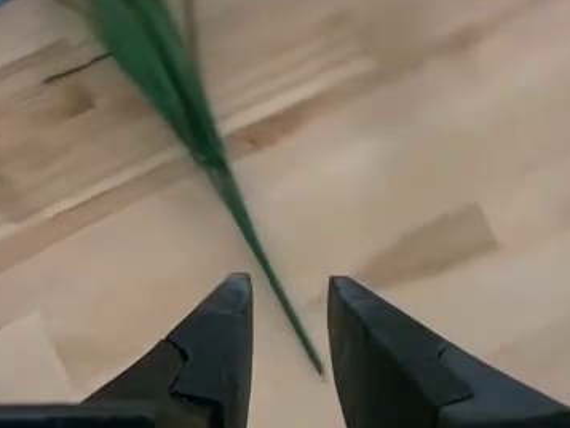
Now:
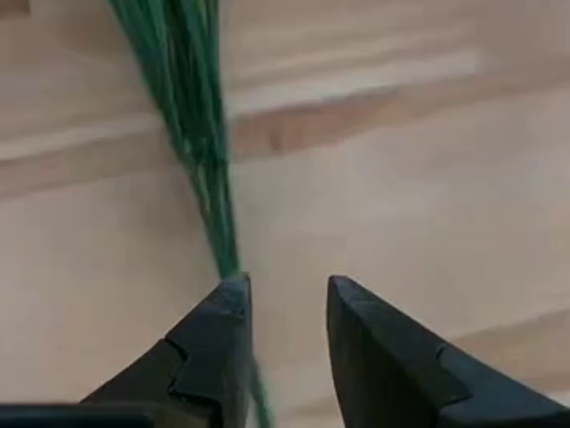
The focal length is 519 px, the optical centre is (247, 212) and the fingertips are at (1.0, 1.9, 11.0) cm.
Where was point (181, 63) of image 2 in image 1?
[187, 111]
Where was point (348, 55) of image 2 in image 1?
[288, 79]
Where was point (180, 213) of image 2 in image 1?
[209, 199]
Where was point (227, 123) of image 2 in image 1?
[222, 139]
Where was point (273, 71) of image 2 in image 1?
[244, 101]
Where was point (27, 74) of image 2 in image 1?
[102, 140]
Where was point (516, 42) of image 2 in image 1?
[393, 43]
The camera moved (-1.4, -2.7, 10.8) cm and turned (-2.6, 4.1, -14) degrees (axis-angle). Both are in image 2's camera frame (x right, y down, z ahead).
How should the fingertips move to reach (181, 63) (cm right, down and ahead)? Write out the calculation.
Same point in image 1: (187, 111)
Lens distortion: small
Corrected for the turn = (187, 111) rotated by (2.6, -4.1, 14) degrees = (178, 69)
Parallax in y = 69 - 63 = 6 px, too small to triangulate
Depth ≈ 17.0 cm
Right of the camera = (x - centre x) * depth / focal length = (181 - 247) * 17.0 / 519 = -2.2 cm
Down from the camera = (y - centre y) * depth / focal length = (63 - 212) * 17.0 / 519 = -4.9 cm
Offset = (right, down, depth) - fingertips = (-2.2, -4.9, 17.0) - (1.0, 1.9, 11.0) = (-3.2, -6.8, 6.0) cm
Would closing now pinch that exact spot? no
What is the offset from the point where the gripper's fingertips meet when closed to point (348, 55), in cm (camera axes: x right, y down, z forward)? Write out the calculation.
Same point in image 1: (288, 79)
Lens distortion: small
Corrected for the turn = (288, 79) rotated by (2.6, -4.1, 14) degrees = (285, 64)
Parallax in x = 285 - 348 = -63 px
Pixels from centre = 285 - 247 = 38 px
Depth = (focal length * move right - pixels from centre * move ahead) / parallax = (519 * (-1.4) - 38 * 10.8) / (-63) = (-726.6 - 410.4) / (-63) = -1137 / (-63) = 18.0 cm
Right of the camera = (x - centre x) * depth / focal length = (348 - 247) * 18.0 / 519 = 3.5 cm
Down from the camera = (y - centre y) * depth / focal length = (55 - 212) * 18.0 / 519 = -5.4 cm
Offset = (right, down, depth) - fingertips = (3.5, -5.4, 18.0) - (1.0, 1.9, 11.0) = (2.5, -7.3, 7.0) cm
Would closing now pinch that exact spot? no
